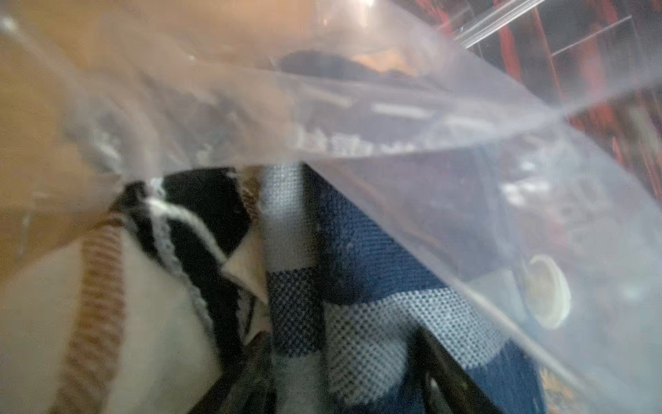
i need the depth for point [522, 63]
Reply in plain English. The camera sees point [522, 63] at a depth of 0.515m.
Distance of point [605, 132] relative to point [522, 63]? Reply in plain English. A string stretched from point [522, 63] to point [605, 132] would measure 0.209m.
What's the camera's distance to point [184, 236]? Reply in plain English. The camera's distance to point [184, 236] comes out to 0.092m.
